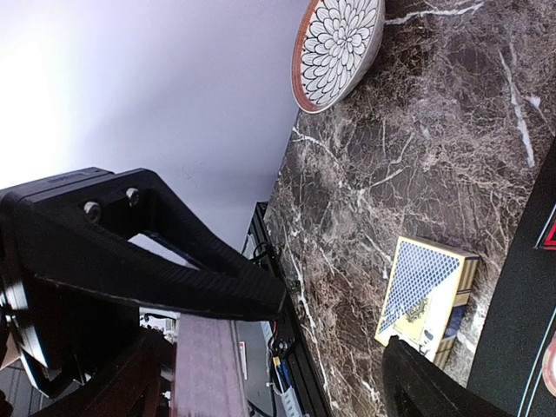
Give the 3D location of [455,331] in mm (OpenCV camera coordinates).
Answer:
(129, 85, 168)

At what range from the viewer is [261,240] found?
1.898ft

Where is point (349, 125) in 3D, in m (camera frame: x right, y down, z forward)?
(0.092, -0.096, 0.327)

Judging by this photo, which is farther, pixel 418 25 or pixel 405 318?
pixel 418 25

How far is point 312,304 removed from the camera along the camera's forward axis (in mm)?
372

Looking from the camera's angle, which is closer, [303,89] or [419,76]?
[419,76]

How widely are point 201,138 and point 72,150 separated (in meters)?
0.248

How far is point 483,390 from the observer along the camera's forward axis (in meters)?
0.134

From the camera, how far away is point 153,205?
0.108 metres

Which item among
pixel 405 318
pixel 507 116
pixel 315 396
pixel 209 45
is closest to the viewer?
pixel 507 116

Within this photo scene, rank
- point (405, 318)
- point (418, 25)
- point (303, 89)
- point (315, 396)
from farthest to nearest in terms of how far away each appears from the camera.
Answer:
point (303, 89), point (315, 396), point (418, 25), point (405, 318)

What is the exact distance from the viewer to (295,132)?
1.554ft

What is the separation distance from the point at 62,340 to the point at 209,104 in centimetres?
44.9

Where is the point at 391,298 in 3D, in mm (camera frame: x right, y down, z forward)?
(96, 71, 215)

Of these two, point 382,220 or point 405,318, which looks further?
point 382,220

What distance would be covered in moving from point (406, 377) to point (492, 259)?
13.0 centimetres

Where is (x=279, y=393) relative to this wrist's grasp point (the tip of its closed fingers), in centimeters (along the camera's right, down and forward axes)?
(1.5, 24.6, 32.3)

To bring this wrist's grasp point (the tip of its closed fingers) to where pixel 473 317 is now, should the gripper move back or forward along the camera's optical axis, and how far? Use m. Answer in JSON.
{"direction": "forward", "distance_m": 0.066}

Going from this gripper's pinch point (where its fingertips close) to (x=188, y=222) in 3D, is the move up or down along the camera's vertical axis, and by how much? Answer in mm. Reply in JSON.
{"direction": "up", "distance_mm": 47}

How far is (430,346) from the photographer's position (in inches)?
6.65

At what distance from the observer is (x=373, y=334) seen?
25.3cm

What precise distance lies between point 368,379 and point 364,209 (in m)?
0.171

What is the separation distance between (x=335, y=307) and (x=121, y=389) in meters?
0.287

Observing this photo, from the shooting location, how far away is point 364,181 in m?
0.295

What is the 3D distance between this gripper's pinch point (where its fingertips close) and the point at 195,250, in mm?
47

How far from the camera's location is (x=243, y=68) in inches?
17.68

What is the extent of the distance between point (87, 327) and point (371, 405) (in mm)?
261
